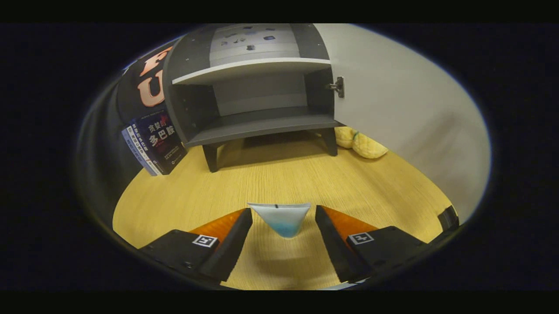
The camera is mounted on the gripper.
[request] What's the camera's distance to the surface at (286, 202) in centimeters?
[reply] 26.0 cm.
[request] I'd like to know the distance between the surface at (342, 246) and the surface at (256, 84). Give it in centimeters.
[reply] 54.2 cm.
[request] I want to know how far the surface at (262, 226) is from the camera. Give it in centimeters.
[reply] 21.2 cm.
